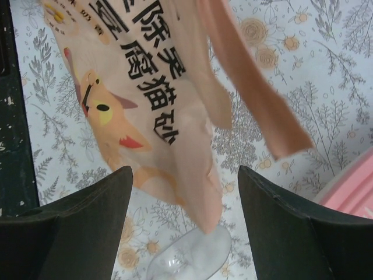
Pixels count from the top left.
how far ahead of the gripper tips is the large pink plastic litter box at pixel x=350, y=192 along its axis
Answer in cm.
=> 2.3 cm
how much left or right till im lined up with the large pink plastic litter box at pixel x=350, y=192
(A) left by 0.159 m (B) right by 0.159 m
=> B
